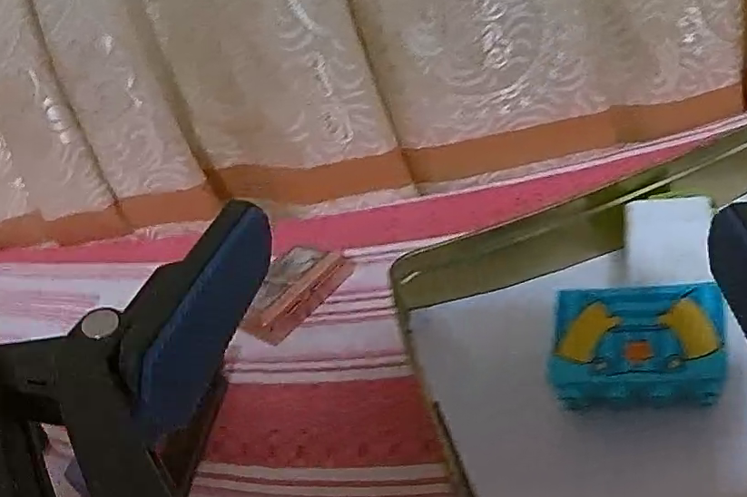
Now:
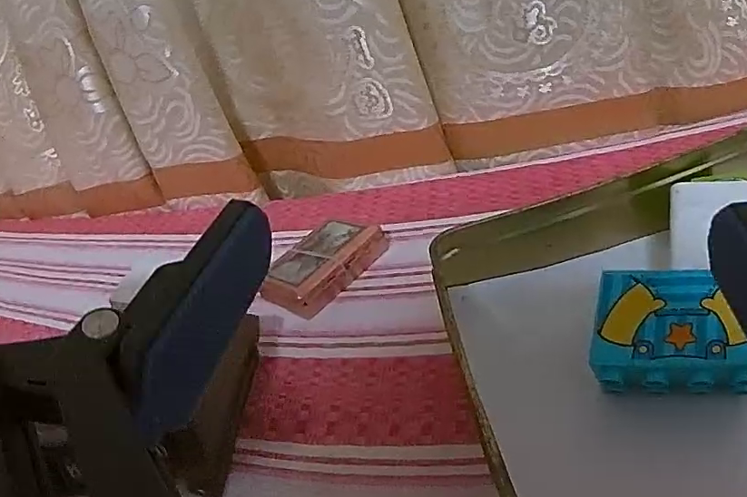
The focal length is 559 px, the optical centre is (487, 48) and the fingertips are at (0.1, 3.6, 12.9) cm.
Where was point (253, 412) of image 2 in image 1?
[222, 437]
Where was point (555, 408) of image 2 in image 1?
[517, 426]
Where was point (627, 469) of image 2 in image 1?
[590, 483]
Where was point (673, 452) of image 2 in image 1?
[636, 464]
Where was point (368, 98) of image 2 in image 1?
[328, 124]
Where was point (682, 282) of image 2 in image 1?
[637, 299]
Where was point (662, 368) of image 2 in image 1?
[620, 384]
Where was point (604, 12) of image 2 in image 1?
[558, 32]
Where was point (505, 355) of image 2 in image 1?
[466, 375]
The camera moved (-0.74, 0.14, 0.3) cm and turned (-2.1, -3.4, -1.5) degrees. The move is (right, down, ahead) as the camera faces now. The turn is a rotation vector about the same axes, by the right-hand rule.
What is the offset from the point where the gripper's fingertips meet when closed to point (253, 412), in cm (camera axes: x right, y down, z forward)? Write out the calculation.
Same point in image 1: (222, 437)
Lens distortion: too large to triangulate
Estimated depth ≈ 19.3 cm
Right of the camera ≈ -10.4 cm
Down from the camera ≈ 16.2 cm
Offset = (right, down, depth) - fingertips = (-10.4, 16.2, 19.3) - (0.1, 3.6, 12.9) = (-10.5, 12.6, 6.4) cm
Would closing now pinch that exact spot? no
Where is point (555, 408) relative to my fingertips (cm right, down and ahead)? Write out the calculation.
Same point in image 1: (517, 426)
Lens distortion: too large to triangulate
Estimated depth ≈ 17.8 cm
Right of the camera ≈ 2.6 cm
Down from the camera ≈ 13.6 cm
Offset = (right, down, depth) - fingertips = (2.6, 13.6, 17.8) - (0.1, 3.6, 12.9) = (2.5, 10.0, 4.9) cm
Would closing now pinch that exact spot? no
